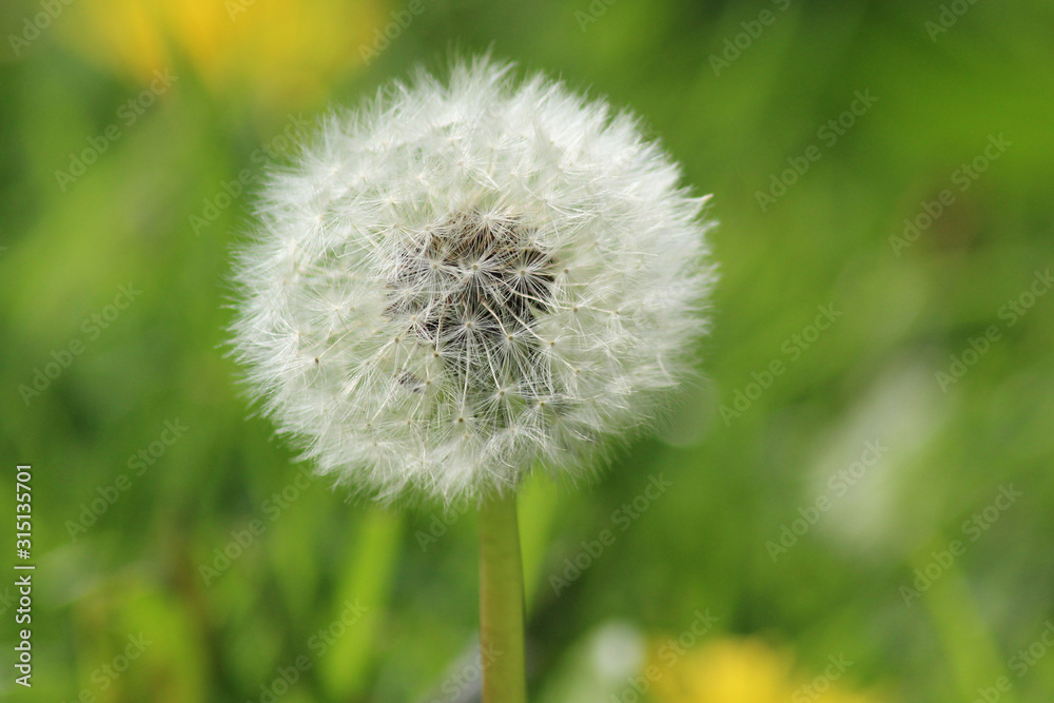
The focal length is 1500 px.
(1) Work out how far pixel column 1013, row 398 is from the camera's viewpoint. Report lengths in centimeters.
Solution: roughly 18.4 centimeters
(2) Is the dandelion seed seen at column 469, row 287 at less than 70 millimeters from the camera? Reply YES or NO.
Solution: NO
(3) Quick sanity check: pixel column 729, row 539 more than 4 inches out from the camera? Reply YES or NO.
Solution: YES
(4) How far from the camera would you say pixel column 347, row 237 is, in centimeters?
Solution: roughly 14.0 centimeters
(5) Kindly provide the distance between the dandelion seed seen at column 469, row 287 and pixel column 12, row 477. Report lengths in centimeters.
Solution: roughly 6.4 centimeters
